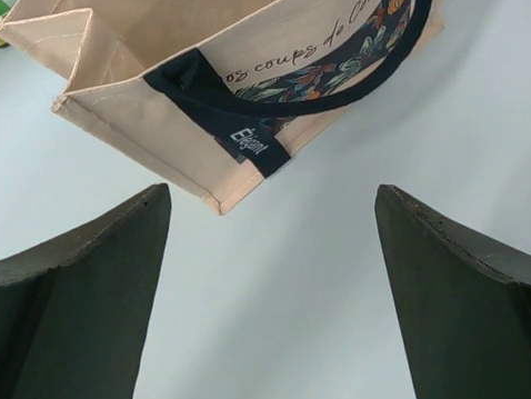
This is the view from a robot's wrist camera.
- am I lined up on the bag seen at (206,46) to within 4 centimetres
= no
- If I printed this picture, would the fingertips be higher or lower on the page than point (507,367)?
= higher
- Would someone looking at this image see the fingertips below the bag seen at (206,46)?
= yes
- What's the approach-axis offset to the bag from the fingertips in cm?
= 12.8
